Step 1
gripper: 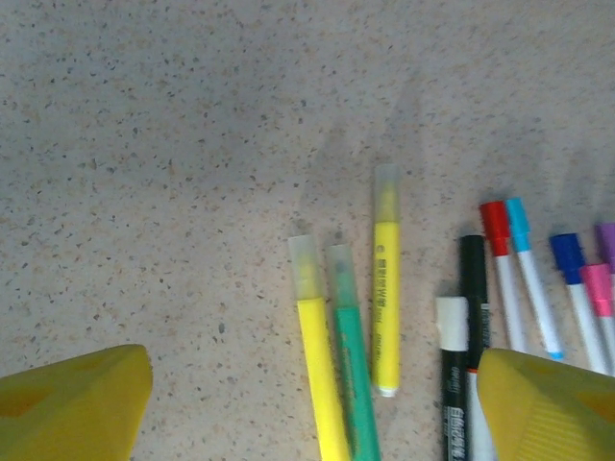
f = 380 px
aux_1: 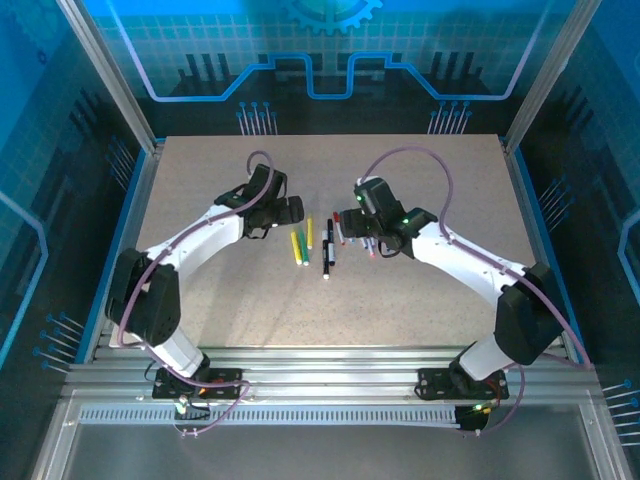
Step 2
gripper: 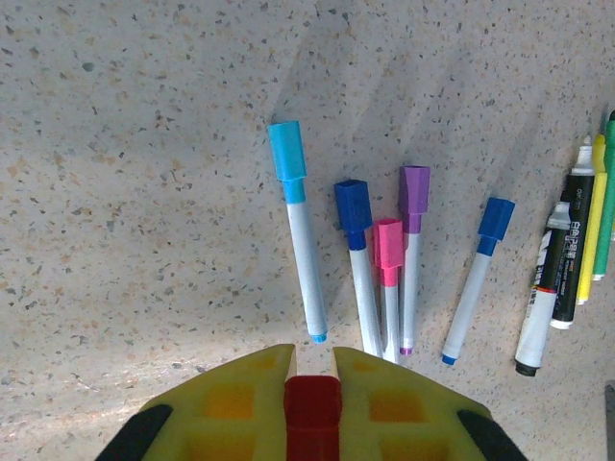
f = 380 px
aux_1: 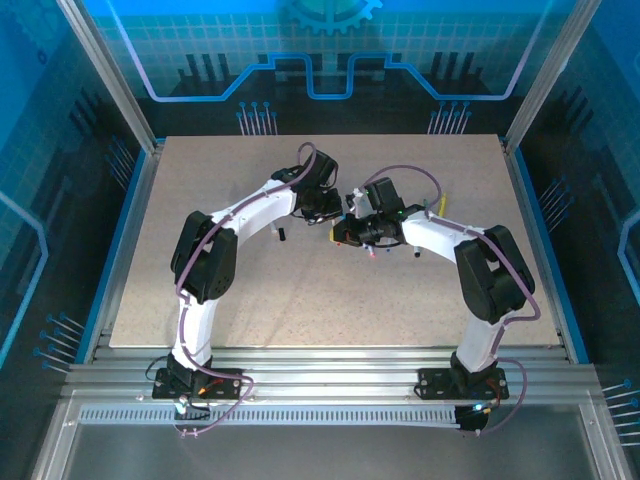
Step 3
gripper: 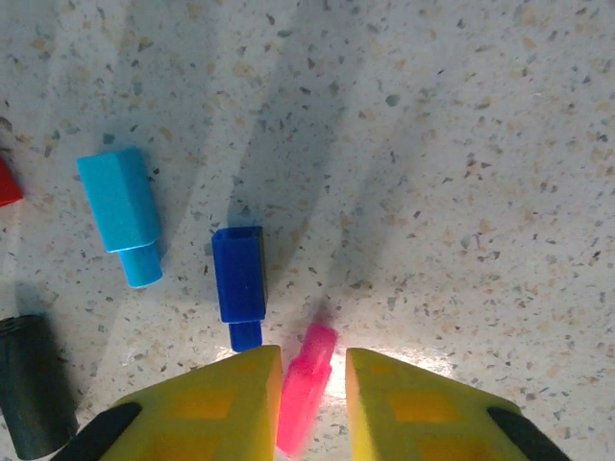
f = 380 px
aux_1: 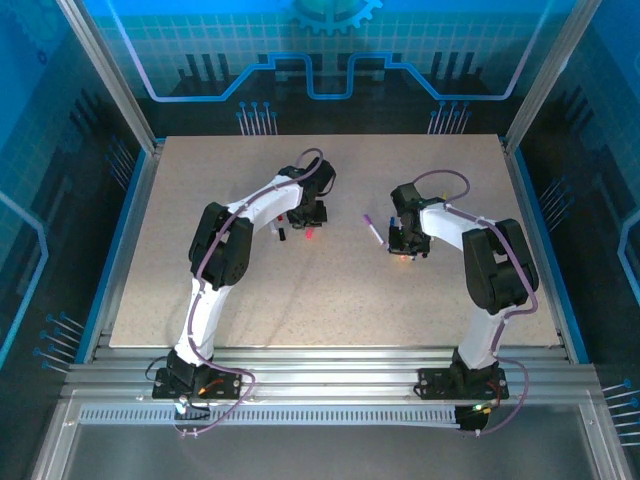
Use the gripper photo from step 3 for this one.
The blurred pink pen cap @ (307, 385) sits eleven centimetres from the camera.
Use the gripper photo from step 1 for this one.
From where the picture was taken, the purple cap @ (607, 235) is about twenty-five centimetres away.
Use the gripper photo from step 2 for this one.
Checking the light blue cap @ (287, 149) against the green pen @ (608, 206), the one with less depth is the light blue cap.
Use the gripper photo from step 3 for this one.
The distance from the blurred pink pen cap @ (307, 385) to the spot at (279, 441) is two centimetres.
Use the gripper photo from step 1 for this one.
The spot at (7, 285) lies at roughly nineteen centimetres from the camera.
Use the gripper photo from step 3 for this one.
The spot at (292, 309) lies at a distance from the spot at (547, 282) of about eight centimetres.
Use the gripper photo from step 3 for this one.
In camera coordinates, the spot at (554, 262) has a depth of eleven centimetres.
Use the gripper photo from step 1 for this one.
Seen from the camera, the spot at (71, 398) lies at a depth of seven centimetres.
